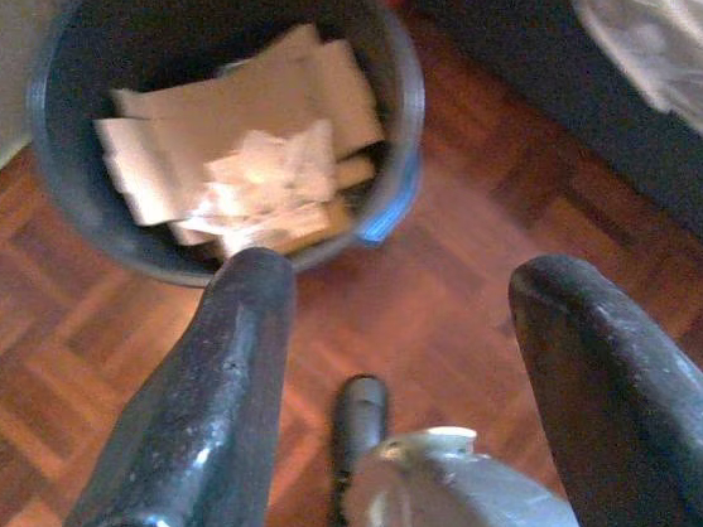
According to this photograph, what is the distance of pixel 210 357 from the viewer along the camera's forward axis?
6.5 cm

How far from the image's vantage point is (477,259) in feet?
2.16

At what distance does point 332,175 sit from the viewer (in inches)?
18.84

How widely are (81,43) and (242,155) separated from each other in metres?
0.16

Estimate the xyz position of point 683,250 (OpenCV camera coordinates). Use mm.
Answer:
(456, -18, 672)

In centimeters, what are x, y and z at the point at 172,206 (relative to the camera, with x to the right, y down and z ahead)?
(-16.5, -5.3, 47.0)

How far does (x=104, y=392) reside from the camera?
630 mm

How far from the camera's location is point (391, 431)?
2.029 feet

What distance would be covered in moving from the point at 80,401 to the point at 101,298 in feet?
0.42

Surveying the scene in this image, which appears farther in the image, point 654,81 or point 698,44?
point 654,81

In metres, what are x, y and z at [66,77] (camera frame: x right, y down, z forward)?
(-0.235, -0.154, 0.416)

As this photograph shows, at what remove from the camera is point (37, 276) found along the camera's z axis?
653mm

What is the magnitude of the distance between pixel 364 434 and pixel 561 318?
0.53m

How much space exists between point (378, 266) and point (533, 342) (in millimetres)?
557

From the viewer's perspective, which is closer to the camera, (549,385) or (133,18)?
(549,385)

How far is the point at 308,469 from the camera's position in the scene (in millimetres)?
609

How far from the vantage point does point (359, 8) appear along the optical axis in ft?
1.41

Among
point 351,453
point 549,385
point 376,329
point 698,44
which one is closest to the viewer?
point 549,385

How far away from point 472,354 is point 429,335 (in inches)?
2.30

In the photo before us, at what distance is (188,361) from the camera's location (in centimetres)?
6.4

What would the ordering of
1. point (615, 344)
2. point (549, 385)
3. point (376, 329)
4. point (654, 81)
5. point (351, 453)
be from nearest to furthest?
point (615, 344) < point (549, 385) < point (654, 81) < point (351, 453) < point (376, 329)

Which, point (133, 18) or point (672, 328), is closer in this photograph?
point (133, 18)

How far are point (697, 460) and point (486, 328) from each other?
60.5cm
